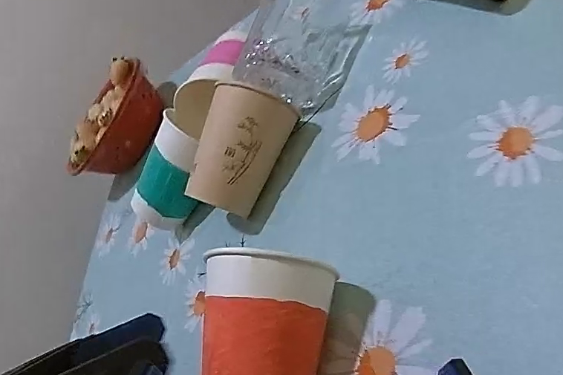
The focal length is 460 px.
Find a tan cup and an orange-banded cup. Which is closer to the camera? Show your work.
Tan cup: at (249, 123), depth ≈ 30.3 cm
Orange-banded cup: at (266, 301), depth ≈ 20.6 cm
Compare the depths: 20.6 < 30.3
Answer: orange-banded cup
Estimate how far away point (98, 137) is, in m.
0.531
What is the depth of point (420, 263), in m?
0.223
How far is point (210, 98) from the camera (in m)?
0.343
